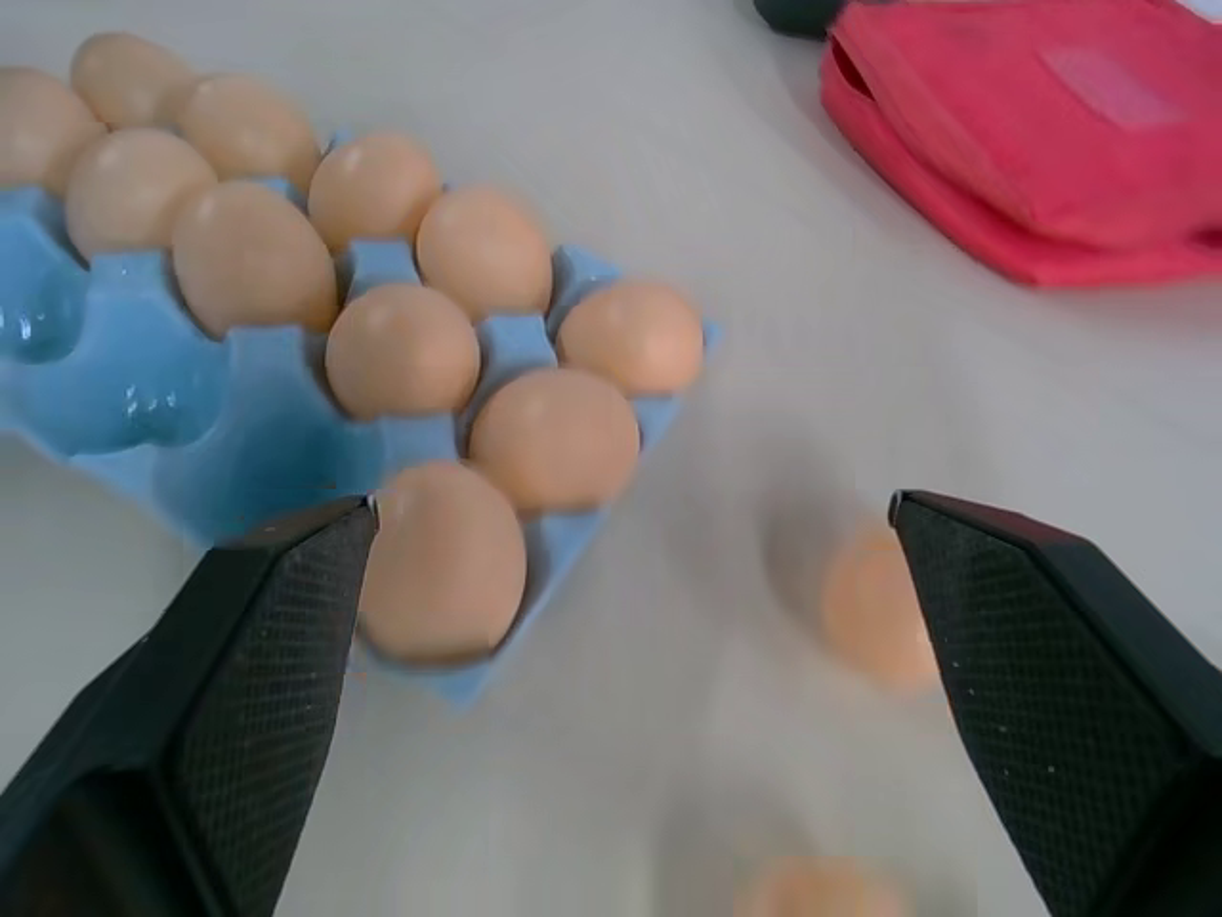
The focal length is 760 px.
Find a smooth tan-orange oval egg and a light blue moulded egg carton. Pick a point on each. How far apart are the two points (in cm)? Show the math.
Smooth tan-orange oval egg: at (558, 434), depth ≈ 17.0 cm
Light blue moulded egg carton: at (222, 434), depth ≈ 16.3 cm
Gap across the image ≈ 7.3 cm
Depth gap = 17.0 − 16.3 = 0.7 cm
Total distance = √(gap across the image² + depth gap²) = √(7.3² + 0.7²) = 7.3 cm
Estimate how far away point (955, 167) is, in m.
0.294
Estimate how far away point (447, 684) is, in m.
0.144
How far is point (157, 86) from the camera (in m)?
0.213
